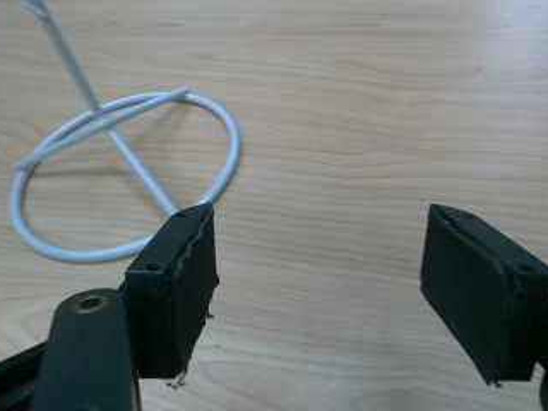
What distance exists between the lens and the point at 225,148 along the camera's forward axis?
0.739 feet

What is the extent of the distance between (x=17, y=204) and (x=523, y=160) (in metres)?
0.277

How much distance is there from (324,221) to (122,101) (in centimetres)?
17.7

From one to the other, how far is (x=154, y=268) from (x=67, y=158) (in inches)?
8.09

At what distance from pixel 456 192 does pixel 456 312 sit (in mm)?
114

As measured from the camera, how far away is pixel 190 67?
291mm

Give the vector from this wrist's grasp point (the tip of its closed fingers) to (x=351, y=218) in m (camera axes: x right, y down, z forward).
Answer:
(0.025, 0.000, 0.068)

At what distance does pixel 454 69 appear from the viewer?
0.245 meters

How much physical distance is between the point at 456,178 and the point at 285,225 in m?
0.091

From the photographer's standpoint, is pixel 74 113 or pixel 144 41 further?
pixel 144 41

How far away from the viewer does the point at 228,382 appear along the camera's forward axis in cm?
14.1

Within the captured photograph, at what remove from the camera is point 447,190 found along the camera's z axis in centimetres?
18.3

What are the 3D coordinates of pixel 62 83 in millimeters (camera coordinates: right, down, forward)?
(-170, -99, 303)

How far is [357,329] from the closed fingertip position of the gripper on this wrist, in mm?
58

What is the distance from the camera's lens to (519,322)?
0.067m

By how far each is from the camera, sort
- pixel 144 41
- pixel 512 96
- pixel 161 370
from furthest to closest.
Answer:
pixel 144 41, pixel 512 96, pixel 161 370

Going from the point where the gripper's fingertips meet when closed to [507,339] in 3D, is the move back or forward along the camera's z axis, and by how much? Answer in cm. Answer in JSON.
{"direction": "back", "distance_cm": 4.4}

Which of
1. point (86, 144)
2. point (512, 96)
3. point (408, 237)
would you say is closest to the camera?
point (408, 237)

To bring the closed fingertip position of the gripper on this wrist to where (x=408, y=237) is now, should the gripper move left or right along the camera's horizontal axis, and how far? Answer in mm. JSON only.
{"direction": "right", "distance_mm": 49}

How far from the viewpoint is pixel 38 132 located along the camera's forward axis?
26.3 centimetres

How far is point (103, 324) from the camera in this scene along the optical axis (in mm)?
61

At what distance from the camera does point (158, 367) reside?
0.236ft

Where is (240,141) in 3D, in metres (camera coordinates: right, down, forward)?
(-0.020, -0.039, 0.227)

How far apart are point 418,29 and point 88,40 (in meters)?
0.291

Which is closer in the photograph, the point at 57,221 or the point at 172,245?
the point at 172,245

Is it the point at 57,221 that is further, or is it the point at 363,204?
the point at 57,221

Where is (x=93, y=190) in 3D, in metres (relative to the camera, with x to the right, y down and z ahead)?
(-0.104, -0.008, 0.218)
